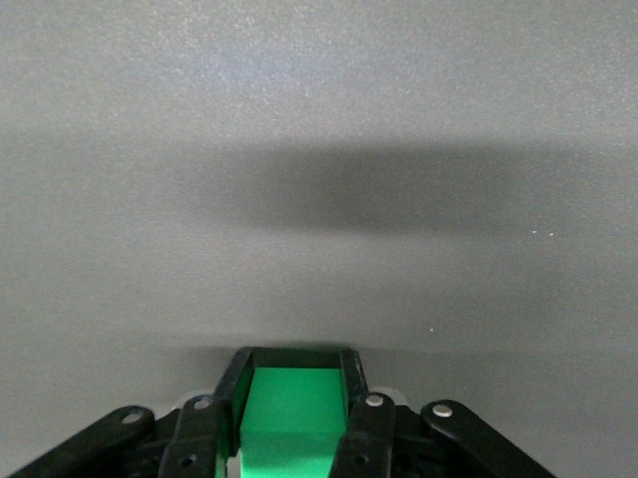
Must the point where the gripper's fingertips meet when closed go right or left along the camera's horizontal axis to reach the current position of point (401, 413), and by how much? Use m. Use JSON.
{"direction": "right", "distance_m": 0.035}

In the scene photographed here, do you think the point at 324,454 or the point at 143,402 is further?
the point at 143,402

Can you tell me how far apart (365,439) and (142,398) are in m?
0.11

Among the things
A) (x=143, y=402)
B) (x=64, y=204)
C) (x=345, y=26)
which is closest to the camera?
(x=345, y=26)

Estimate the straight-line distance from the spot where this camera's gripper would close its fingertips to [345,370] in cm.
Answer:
3.4

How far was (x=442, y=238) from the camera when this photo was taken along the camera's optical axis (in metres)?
0.13

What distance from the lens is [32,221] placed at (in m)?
0.14

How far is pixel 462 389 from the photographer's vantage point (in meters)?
0.15

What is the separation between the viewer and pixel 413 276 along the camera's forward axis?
0.14 metres

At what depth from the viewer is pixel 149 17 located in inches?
4.60

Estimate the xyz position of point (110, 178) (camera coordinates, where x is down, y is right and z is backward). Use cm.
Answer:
(-2.2, -7.3, -13.3)

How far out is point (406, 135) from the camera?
0.407 ft

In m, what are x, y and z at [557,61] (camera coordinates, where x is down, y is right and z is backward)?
(-0.055, 0.071, -0.115)

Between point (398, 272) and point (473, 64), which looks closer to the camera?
point (473, 64)

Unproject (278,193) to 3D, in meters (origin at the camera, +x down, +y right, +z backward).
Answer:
(-0.017, -0.015, -0.132)

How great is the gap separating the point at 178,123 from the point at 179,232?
0.04 m

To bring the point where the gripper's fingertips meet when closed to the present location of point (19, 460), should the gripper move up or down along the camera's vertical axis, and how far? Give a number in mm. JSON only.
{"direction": "down", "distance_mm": 36}

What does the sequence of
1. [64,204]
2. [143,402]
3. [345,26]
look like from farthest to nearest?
[143,402]
[64,204]
[345,26]

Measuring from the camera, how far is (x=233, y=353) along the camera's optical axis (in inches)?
5.98

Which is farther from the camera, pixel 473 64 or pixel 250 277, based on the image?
pixel 250 277

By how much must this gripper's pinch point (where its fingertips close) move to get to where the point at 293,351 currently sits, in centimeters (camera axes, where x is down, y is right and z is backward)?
(-2.0, -0.1, 1.4)

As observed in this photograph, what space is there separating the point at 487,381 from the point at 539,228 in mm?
63

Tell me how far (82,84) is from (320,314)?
0.366 feet

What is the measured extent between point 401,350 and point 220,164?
9.5 cm

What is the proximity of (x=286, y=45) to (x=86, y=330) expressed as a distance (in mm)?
130

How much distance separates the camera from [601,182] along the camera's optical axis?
12.5 centimetres

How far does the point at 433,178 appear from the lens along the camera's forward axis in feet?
0.42
